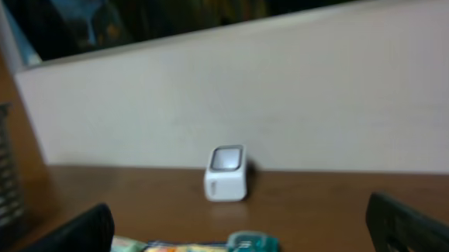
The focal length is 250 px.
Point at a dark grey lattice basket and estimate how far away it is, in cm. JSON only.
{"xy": [5, 198], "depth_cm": 49.4}
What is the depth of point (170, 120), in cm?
71.5
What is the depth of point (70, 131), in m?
0.88
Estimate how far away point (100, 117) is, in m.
0.80
